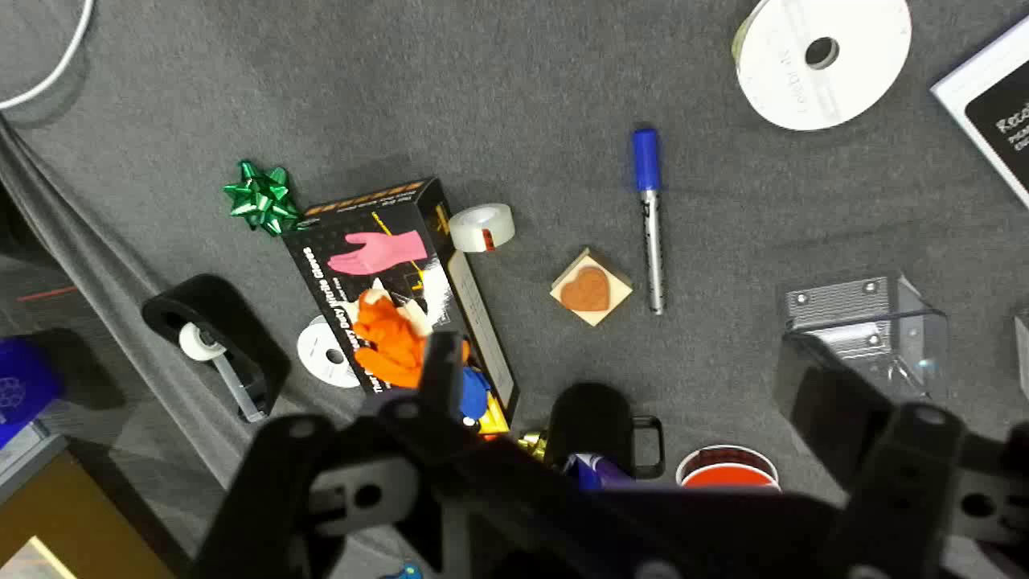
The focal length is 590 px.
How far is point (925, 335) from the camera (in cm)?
48.1
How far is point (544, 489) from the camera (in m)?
0.086
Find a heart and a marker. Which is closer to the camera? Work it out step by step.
Heart: pixel (588, 290), depth ~ 51.7 cm
Marker: pixel (645, 137), depth ~ 44.1 cm
Depths: 44.1 < 51.7
Closer: marker
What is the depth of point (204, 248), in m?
0.601
